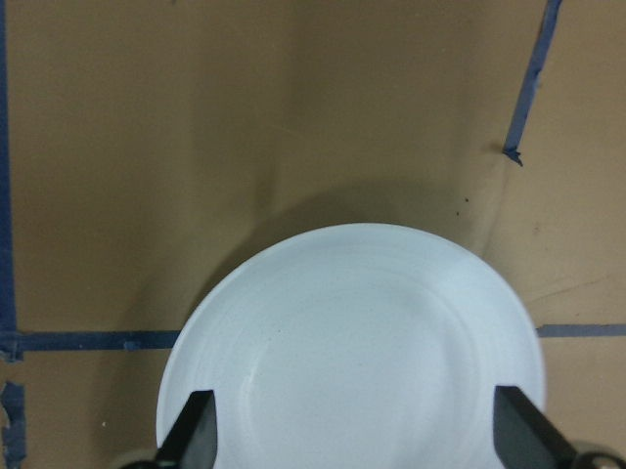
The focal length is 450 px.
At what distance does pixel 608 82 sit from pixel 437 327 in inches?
6.69

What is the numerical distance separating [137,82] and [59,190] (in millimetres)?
55

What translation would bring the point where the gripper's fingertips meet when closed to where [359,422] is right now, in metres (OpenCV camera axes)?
(0.014, 0.056, 0.117)

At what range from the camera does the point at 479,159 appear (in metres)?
0.247

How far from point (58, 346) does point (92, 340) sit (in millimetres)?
15

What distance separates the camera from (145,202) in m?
0.201

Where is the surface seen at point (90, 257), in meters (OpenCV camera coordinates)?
(-0.100, 0.009, 0.202)

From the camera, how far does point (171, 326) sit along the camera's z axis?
224 millimetres

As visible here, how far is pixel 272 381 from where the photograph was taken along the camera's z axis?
244 mm

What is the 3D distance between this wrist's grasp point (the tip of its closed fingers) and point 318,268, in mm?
79

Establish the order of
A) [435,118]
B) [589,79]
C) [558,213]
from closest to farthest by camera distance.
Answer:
[435,118]
[589,79]
[558,213]

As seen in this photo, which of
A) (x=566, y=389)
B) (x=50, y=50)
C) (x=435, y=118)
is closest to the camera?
(x=50, y=50)

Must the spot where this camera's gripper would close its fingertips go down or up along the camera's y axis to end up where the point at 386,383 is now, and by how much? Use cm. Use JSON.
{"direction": "down", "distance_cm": 3.1}

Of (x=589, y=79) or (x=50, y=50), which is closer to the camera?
(x=50, y=50)

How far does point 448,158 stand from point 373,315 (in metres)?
0.094

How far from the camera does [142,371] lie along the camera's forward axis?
227mm

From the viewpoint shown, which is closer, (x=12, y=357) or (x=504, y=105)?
(x=12, y=357)

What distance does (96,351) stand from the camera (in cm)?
21.7

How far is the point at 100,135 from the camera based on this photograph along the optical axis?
0.612 ft

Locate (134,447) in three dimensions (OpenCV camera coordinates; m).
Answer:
(-0.096, 0.112, 0.240)

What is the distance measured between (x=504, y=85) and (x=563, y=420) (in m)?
0.265

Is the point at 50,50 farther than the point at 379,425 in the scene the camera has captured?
No

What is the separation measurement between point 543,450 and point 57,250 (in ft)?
0.637

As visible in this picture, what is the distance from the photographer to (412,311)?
25.5 cm

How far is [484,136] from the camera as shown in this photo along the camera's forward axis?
0.798 ft

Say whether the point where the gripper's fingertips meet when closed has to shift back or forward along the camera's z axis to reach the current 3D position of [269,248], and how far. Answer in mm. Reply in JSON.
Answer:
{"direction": "forward", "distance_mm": 55}

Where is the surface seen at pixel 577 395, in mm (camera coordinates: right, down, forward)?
(199, 121, 343)
